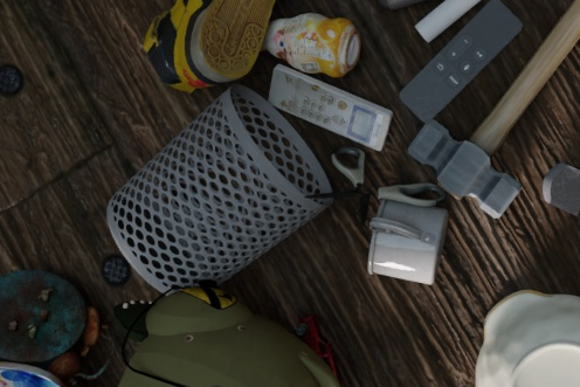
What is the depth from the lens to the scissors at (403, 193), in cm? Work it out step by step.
Edges: (329, 156), (439, 205)
Actual span across the line of sight: about 12.2 cm
Apparent span = sqrt((439 - 329)^2 + (205 - 156)^2) = 120 px
Focal length: about 1070 px
Depth = focal length * actual span / apparent span = 1070 * 12.2 / 120 = 108.8 cm
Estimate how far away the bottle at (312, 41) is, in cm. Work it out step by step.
Edges: (265, 36), (360, 52)
Actual span across the line of sight: about 10.1 cm
Apparent span = sqrt((360 - 265)^2 + (52 - 36)^2) = 96 px
Depth = focal length * actual span / apparent span = 1070 * 10.1 / 96 = 112.6 cm
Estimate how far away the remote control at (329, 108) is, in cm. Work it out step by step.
Edges: (270, 84), (388, 133)
Actual span across the line of sight: about 13.6 cm
Apparent span = sqrt((388 - 270)^2 + (133 - 84)^2) = 128 px
Depth = focal length * actual span / apparent span = 1070 * 13.6 / 128 = 113.7 cm
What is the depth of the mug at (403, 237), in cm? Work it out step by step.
Edges: (410, 204), (396, 279)
Actual span across the line of sight: about 7.8 cm
Apparent span = sqrt((410 - 396)^2 + (279 - 204)^2) = 76 px
Depth = focal length * actual span / apparent span = 1070 * 7.8 / 76 = 109.8 cm
